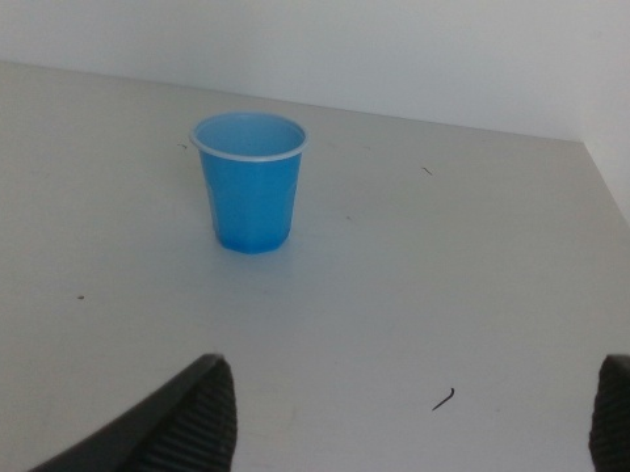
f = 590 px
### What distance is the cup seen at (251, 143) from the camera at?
Roughly 39.8 cm from the viewpoint.

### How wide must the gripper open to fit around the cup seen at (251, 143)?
5.8 cm or so.

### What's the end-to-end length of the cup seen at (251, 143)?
9.2 cm end to end.

